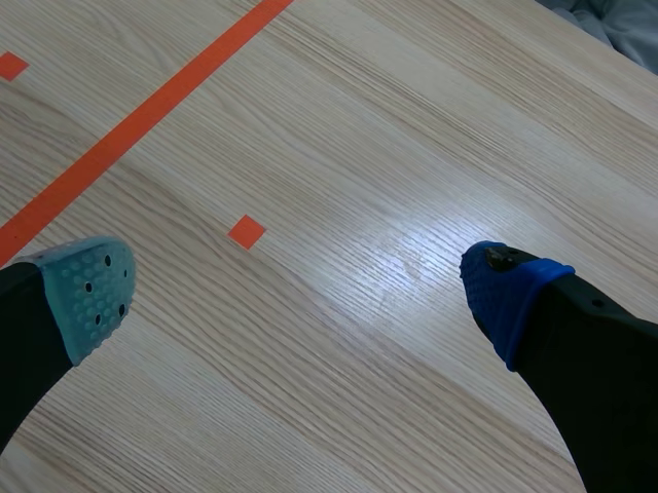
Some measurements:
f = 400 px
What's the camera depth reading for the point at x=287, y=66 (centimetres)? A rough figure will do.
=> 34
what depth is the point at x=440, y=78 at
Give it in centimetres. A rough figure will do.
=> 37
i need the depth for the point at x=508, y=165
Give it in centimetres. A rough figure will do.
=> 35
